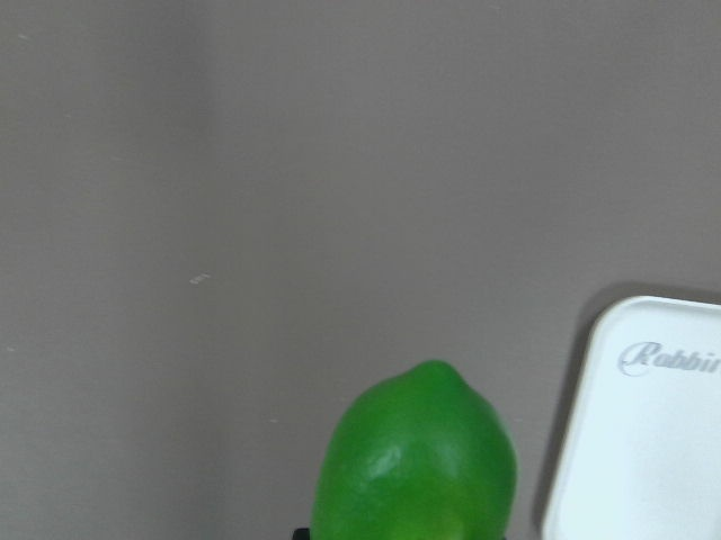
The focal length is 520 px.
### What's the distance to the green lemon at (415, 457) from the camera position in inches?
The camera is separated from the green lemon at (415, 457) by 5.4 inches.

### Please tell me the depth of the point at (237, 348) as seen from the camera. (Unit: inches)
In camera coordinates, the point at (237, 348) has a depth of 14.8 inches.

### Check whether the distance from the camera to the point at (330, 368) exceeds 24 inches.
no

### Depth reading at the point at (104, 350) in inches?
The estimated depth of the point at (104, 350) from the camera is 14.9 inches.

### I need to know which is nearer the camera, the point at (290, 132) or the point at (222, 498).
Comparing the point at (290, 132) with the point at (222, 498), the nearer to the camera is the point at (290, 132).

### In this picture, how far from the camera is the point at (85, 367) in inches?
From the viewpoint of this photo, the point at (85, 367) is 15.0 inches away.

